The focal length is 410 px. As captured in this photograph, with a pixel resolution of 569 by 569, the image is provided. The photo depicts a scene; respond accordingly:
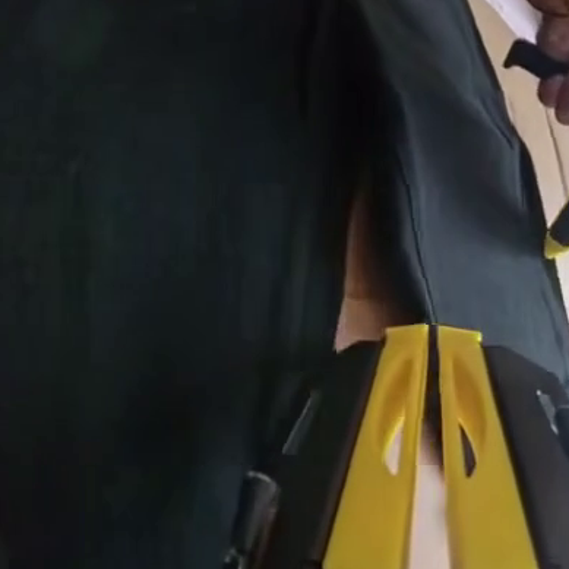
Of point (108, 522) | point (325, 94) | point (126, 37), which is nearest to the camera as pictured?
point (108, 522)

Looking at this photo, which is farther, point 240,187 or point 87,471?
point 240,187

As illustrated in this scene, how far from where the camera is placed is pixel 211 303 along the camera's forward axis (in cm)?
15.9

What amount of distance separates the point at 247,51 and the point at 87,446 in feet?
0.598

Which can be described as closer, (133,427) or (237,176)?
(133,427)

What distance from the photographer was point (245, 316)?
165 mm

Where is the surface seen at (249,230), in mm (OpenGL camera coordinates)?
(-15, 22, -175)

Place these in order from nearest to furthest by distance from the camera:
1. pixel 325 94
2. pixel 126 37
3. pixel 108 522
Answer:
pixel 108 522, pixel 126 37, pixel 325 94

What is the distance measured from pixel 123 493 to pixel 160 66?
0.536ft

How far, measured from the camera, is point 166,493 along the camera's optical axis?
0.431ft

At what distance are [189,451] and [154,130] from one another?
120mm

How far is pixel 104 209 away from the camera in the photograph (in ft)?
0.480

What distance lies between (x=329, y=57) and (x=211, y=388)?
18.8 cm

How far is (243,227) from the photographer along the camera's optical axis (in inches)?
6.84

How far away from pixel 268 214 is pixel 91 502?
0.424 ft

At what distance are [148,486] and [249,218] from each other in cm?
10.9

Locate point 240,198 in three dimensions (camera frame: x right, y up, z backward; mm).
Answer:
(-19, 36, -177)

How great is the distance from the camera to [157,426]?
137 millimetres

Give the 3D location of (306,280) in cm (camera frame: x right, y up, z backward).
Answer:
(1.0, 0.2, -18.4)

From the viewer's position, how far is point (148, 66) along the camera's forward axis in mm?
166

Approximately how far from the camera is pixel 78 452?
0.122 meters

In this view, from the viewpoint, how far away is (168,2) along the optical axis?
176 millimetres

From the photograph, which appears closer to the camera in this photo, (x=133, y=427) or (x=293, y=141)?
(x=133, y=427)
